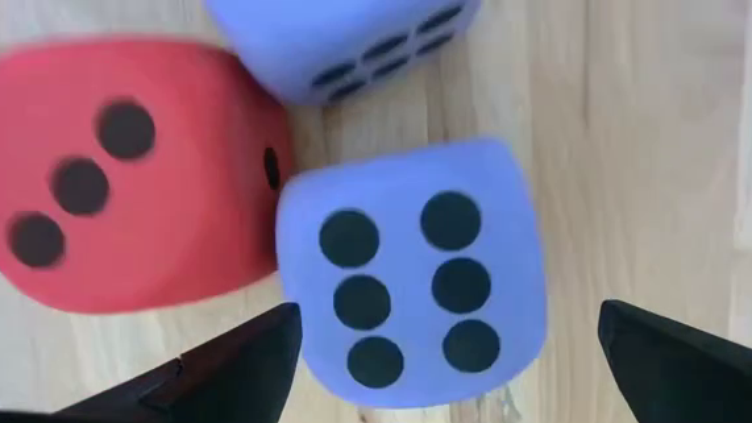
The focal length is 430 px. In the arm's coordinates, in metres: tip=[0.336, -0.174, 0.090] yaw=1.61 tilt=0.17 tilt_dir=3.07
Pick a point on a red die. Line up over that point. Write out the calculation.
Red die: pixel (119, 173)
Spot straight below the gripper: (444, 297)
Error right in the image ≈ -0.089 m
Error up in the image ≈ 0.038 m
Image right, in the arm's axes = (cos(yaw), sin(yaw)) = (cos(1.61), sin(1.61)) = (-0.039, 0.999)
Image up, in the arm's axes = (-sin(yaw), cos(yaw)) = (-0.999, -0.039)
Move = error right × image right + error up × image up = -0.089 × (-0.039, 0.999) + 0.038 × (-0.999, -0.039) = (-0.034, -0.090) m
New position = tip + move = (0.336, -0.174) + (-0.034, -0.090) = (0.302, -0.264) m
Distance to move = √((-0.034)² + (-0.090)²) = 0.096 m
Lined up before moving (within 0.02 m)? 0.096 ≥ 0.02, so no
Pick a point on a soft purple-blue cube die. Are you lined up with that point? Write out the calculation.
Soft purple-blue cube die: pixel (407, 269)
Spot straight below the gripper: (444, 297)
Error right in the image ≈ -0.011 m
Error up in the image ≈ 0.008 m
Image right, in the arm's axes = (cos(yaw), sin(yaw)) = (cos(1.61), sin(1.61)) = (-0.039, 0.999)
Image up, in the arm's axes = (-sin(yaw), cos(yaw)) = (-0.999, -0.039)
Move = error right × image right + error up × image up = -0.011 × (-0.039, 0.999) + 0.008 × (-0.999, -0.039) = (-0.008, -0.011) m
New position = tip + move = (0.336, -0.174) + (-0.008, -0.011) = (0.328, -0.185) m
Distance to move = √((-0.008)² + (-0.011)²) = 0.014 m
Lined up (within 0.02 m)? 0.014 < 0.02, so yes
